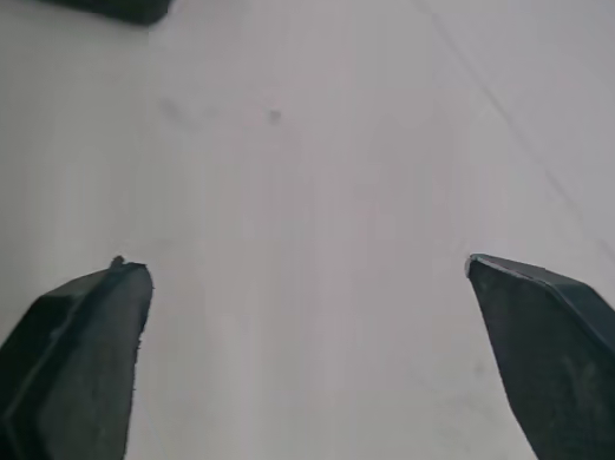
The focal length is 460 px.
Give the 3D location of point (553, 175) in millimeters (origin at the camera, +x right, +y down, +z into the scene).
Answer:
(166, -37, 319)

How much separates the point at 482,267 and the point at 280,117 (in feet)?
0.496

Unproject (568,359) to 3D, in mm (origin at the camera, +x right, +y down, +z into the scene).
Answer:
(39, 19, 71)

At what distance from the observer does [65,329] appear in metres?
0.064

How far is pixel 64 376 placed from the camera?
0.059m

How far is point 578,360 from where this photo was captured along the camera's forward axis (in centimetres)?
6.8

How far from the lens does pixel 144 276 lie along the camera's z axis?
0.318 ft

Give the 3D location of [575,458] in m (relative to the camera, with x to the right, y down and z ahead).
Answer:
(0.039, 0.033, 0.070)

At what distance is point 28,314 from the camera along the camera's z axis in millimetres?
67

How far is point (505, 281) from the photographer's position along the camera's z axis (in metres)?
0.089

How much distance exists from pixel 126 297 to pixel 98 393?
0.020m

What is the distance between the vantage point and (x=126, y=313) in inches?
3.33

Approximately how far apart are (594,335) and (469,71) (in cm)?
27.5

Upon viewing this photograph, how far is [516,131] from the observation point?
313 millimetres

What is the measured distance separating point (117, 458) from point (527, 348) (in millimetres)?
73

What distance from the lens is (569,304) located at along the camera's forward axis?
71 millimetres
